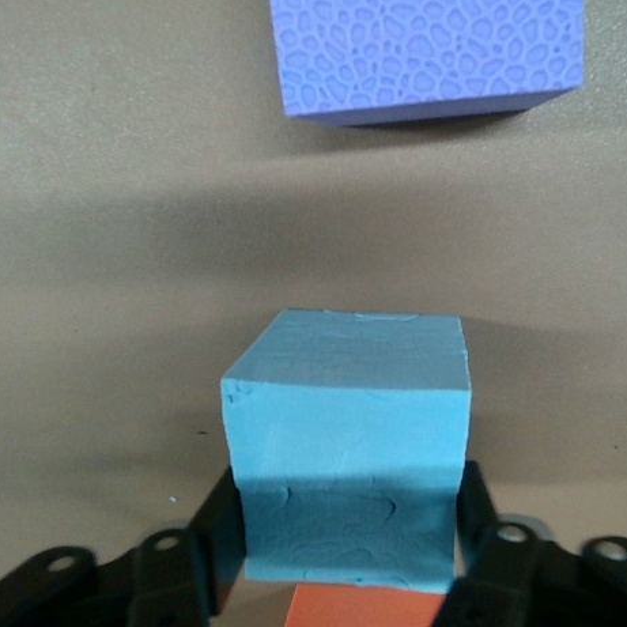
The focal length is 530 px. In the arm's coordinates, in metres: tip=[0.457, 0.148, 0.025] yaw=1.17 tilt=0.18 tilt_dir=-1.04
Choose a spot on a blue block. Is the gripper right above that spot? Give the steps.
Blue block: pixel (348, 405)
Where the gripper would land: (355, 494)
Error right in the picture ≈ 0.005 m
Error up in the picture ≈ 0.043 m
Picture right, in the arm's axes = (cos(yaw), sin(yaw)) = (cos(1.17), sin(1.17)) = (0.390, 0.921)
Picture up, in the arm's axes = (-sin(yaw), cos(yaw)) = (-0.921, 0.390)
Move = error right * picture right + error up * picture up = 0.005 * (0.390, 0.921) + 0.043 * (-0.921, 0.390) = (-0.038, 0.021) m
New position = tip + move = (0.457, 0.148) + (-0.038, 0.021) = (0.419, 0.169) m
Length of the move = sqrt((-0.038)^2 + 0.021^2) = 0.043 m
Lined up (within 0.02 m)? 0.043 >= 0.02, so no
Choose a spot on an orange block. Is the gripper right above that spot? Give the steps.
Orange block: pixel (321, 605)
Where the gripper would land: (355, 494)
Error right in the picture ≈ -0.020 m
Error up in the picture ≈ -0.069 m
Picture right, in the arm's axes = (cos(yaw), sin(yaw)) = (cos(1.17), sin(1.17)) = (0.390, 0.921)
Picture up, in the arm's axes = (-sin(yaw), cos(yaw)) = (-0.921, 0.390)
Move = error right * picture right + error up * picture up = -0.020 * (0.390, 0.921) + (-0.069) * (-0.921, 0.390) = (0.056, -0.045) m
New position = tip + move = (0.457, 0.148) + (0.056, -0.045) = (0.513, 0.103) m
Length of the move = sqrt(0.056^2 + (-0.045)^2) = 0.072 m
Lined up (within 0.02 m)? 0.072 >= 0.02, so no
